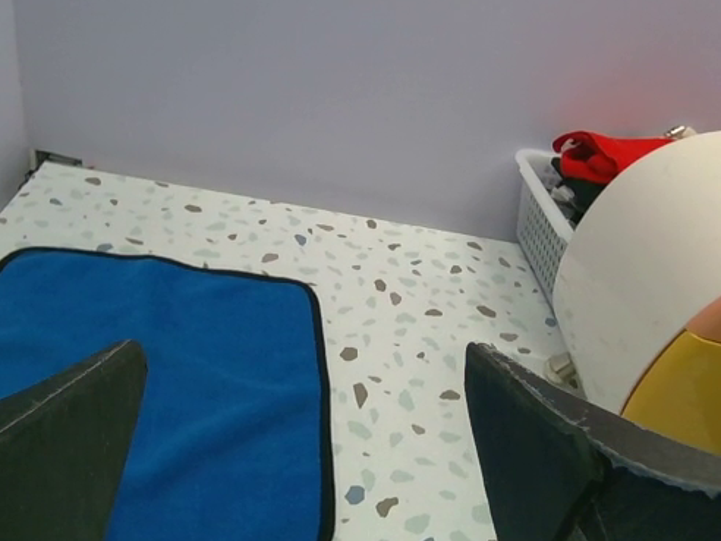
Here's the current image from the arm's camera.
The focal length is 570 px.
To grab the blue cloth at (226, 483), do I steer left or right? Left
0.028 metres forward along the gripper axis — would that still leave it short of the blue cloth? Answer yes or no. Yes
